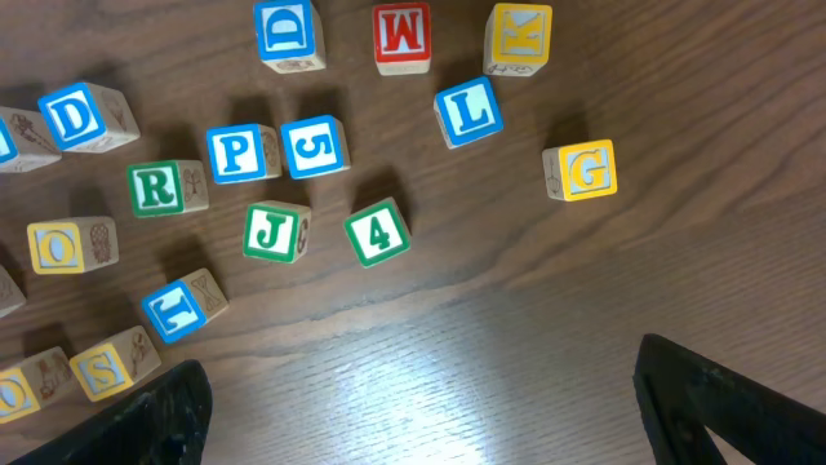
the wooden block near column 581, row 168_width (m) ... 0.04
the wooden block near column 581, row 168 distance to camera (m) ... 0.23
